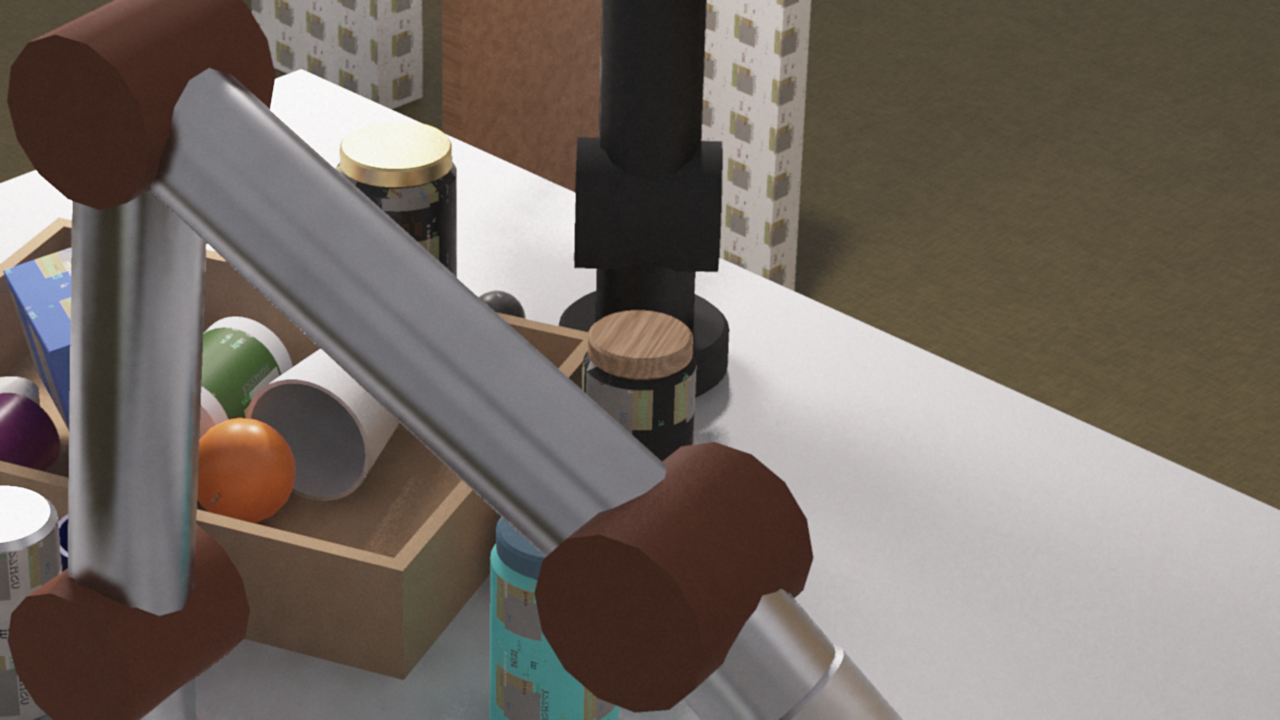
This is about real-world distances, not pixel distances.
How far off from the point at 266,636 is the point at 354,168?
376 mm

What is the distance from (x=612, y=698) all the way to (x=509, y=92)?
7.853 feet

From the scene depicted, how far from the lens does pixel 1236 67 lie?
182.49 inches

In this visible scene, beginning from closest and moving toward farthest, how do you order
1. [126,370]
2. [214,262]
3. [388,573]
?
[126,370] < [388,573] < [214,262]

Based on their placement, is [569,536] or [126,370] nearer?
[569,536]

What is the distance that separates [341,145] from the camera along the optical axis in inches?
84.51

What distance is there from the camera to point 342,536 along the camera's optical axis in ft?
6.521

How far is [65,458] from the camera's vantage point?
6.754 ft

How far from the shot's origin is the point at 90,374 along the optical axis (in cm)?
156.8

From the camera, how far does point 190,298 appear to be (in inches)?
61.20

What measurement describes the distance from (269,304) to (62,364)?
266 millimetres

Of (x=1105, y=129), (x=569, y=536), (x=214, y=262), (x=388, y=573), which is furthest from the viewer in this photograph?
(x=1105, y=129)

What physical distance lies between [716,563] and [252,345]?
2.508ft

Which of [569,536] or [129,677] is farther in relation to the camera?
[129,677]

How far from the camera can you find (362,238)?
144.1 cm

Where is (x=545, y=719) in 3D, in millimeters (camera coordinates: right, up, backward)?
(-52, -198, -1779)

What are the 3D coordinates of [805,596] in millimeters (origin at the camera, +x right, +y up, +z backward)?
(100, -143, -1949)

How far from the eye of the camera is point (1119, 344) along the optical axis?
391.1 cm

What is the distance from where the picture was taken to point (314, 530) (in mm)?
1993

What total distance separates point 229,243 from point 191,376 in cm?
13.7

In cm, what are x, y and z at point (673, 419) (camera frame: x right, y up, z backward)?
(2.1, -3.7, -199.0)

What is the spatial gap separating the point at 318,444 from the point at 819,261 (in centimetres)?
207.3

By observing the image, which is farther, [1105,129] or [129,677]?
[1105,129]
